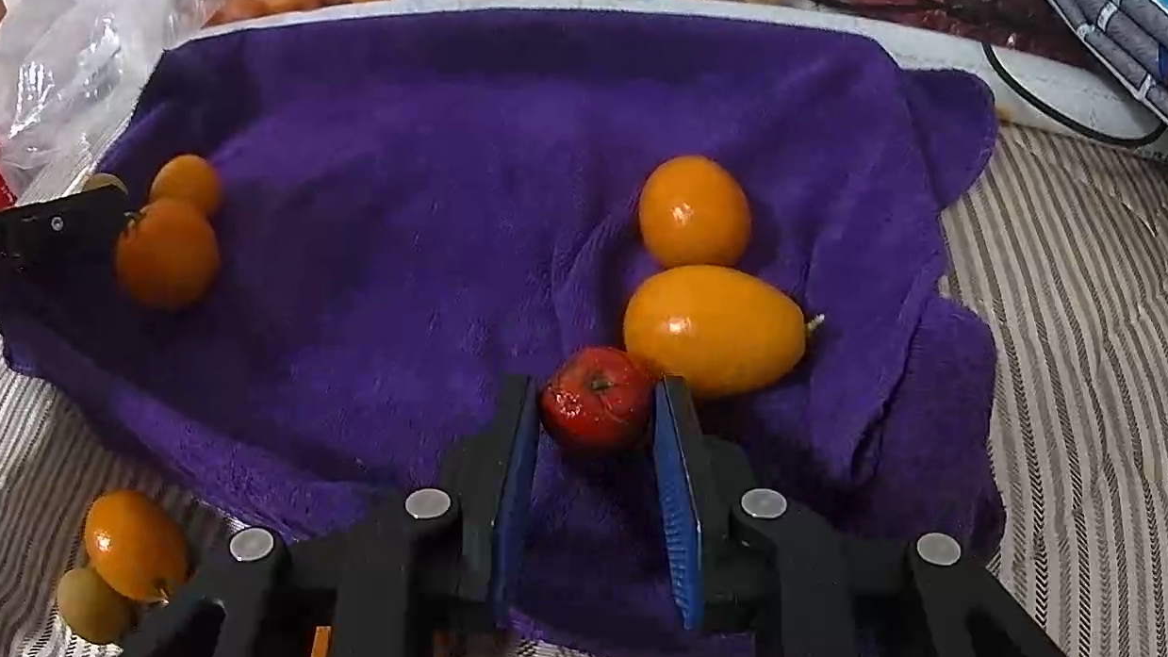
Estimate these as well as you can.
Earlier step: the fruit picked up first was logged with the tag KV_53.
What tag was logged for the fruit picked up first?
The fruit picked up first was logged with the tag KV_53.
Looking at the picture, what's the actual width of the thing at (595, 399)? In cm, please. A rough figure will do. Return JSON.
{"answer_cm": 2}
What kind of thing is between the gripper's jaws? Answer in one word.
Fruit
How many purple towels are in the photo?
There is one purple towel.
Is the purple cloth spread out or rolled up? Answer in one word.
Spread
